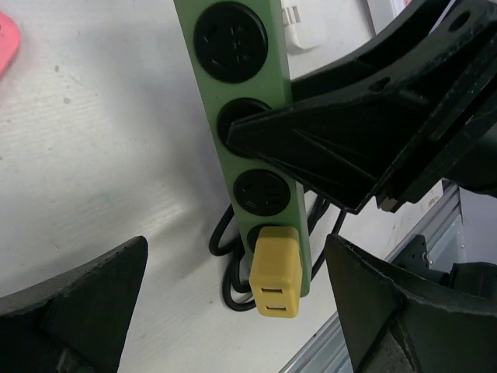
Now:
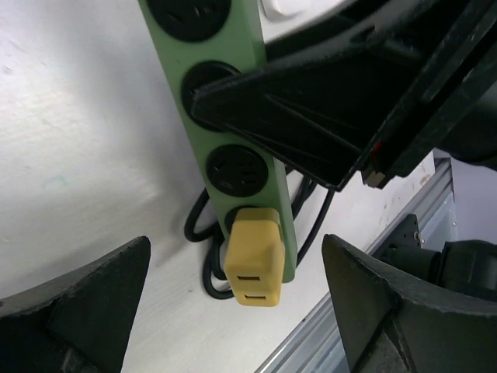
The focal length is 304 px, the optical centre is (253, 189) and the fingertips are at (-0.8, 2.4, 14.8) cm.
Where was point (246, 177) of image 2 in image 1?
[270, 198]
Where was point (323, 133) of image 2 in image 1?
[343, 163]
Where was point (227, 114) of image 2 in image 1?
[257, 144]
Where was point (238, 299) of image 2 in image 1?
[259, 310]
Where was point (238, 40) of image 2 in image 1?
[271, 82]
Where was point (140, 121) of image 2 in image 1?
[174, 145]
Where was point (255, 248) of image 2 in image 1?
[277, 263]
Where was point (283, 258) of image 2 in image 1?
[301, 272]
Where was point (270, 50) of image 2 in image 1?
[295, 88]
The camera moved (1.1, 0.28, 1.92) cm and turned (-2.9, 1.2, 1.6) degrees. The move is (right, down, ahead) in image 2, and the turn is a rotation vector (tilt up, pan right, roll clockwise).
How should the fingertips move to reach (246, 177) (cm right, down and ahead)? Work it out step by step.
Match in image 1: (270, 198)
Lens distortion: small
Corrected for the turn = (270, 198) rotated by (2.9, -1.2, -1.6) degrees = (264, 182)
Parallax in x = 264 - 246 = 18 px
Pixels from centre = 264 - 253 = 11 px
Depth = (focal length * move right - pixels from centre * move ahead) / parallax = (304 * 1.1 - 11 * 1.92) / 18 = (334.4 - 21.12) / 18 = 313.28 / 18 = 17.4 cm
Right of the camera = (x - centre x) * depth / focal length = (246 - 253) * 17.4 / 304 = -0.4 cm
Down from the camera = (y - centre y) * depth / focal length = (177 - 189) * 17.4 / 304 = -0.7 cm
From the fingertips = (right, down, depth) - fingertips = (-0.4, -0.7, 17.4) - (-0.8, 2.4, 14.8) = (0.4, -3.1, 2.6) cm
Between the fingers? no
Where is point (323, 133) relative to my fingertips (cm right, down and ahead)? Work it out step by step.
Match in image 1: (343, 163)
Lens distortion: small
Corrected for the turn = (343, 163) rotated by (2.9, -1.2, -1.6) degrees = (336, 145)
Parallax in x = 336 - 323 = 13 px
Pixels from centre = 336 - 253 = 83 px
Depth = (focal length * move right - pixels from centre * move ahead) / parallax = (304 * 1.1 - 83 * 1.92) / 13 = (334.4 - 159.36) / 13 = 175.04 / 13 = 13.5 cm
Right of the camera = (x - centre x) * depth / focal length = (323 - 253) * 13.5 / 304 = 3.1 cm
Down from the camera = (y - centre y) * depth / focal length = (133 - 189) * 13.5 / 304 = -2.5 cm
From the fingertips = (right, down, depth) - fingertips = (3.1, -2.5, 13.5) - (-0.8, 2.4, 14.8) = (3.9, -4.9, -1.3) cm
Between the fingers? no
